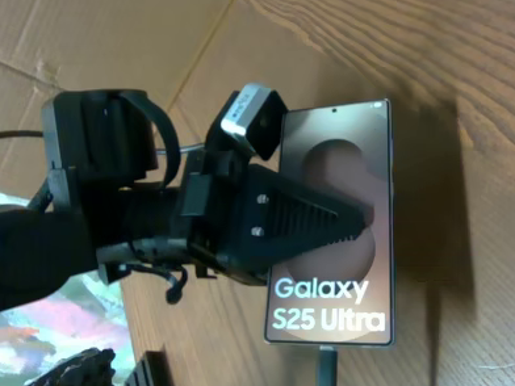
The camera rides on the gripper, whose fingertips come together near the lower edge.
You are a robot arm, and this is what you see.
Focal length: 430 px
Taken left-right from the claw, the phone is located 1.3 cm to the right.
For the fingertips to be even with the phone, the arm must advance 14.1 cm.
